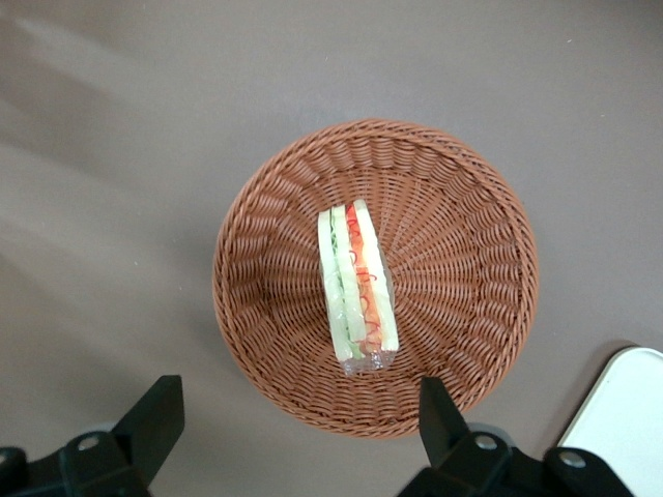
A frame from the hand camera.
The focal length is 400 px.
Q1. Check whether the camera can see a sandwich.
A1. yes

